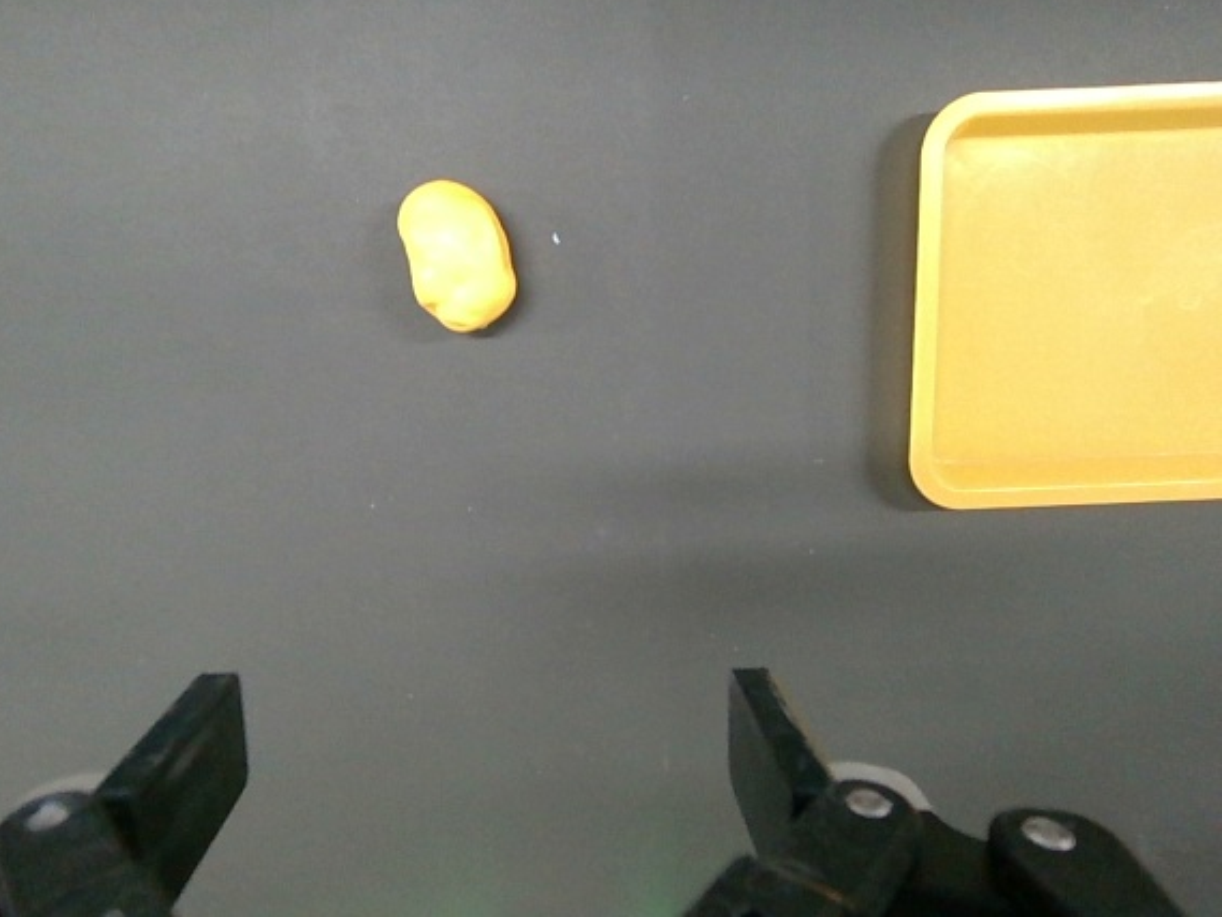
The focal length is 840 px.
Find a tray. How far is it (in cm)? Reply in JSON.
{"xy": [1066, 346], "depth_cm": 54.8}
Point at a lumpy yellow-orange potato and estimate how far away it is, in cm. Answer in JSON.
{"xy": [456, 241], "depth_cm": 49.4}
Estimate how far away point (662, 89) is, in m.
0.523
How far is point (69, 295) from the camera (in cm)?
54.8
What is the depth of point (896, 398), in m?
0.557
